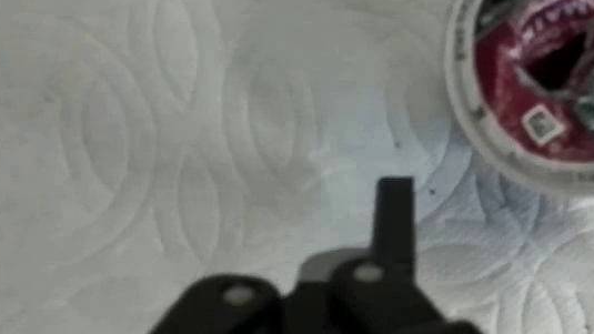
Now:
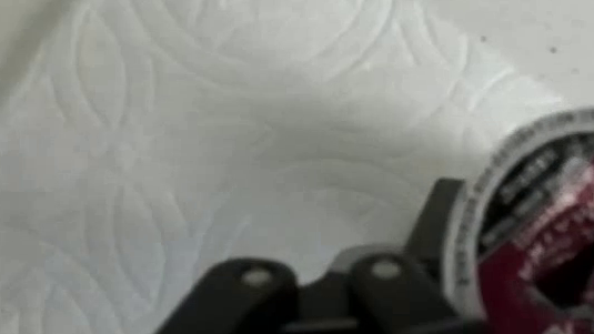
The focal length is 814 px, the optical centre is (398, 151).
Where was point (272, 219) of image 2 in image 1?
[302, 36]
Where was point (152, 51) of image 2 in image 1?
out of view
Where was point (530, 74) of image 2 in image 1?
out of view
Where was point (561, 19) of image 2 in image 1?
out of view
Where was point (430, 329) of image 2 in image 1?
on the gripper
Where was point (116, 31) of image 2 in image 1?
out of view
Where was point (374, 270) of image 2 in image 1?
on the gripper
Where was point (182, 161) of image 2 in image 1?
out of view
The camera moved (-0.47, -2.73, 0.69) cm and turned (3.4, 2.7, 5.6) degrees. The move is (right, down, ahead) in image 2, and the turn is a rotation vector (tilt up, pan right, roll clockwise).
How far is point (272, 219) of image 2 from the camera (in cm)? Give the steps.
In image 1: (302, 36)
Lens distortion: small
Without the rotation = (302, 36) rotated by (-3.4, -2.7, -5.6) degrees = (255, 96)
Disparity in y = 96 − 219 = -123 px
Pixels from centre = 96 − 151 = -55 px
Depth = (focal length × move down − pixels from centre × move ahead) / disparity = (814 × (-2.73) − (-55) × 0.69) / (-123) = (-2222.22 − (-37.95)) / (-123) = -2184.27 / (-123) = 17.8 cm
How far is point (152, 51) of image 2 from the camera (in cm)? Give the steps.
In image 1: out of view, so can't triangulate
Depth by eye ≈ 17.8 cm
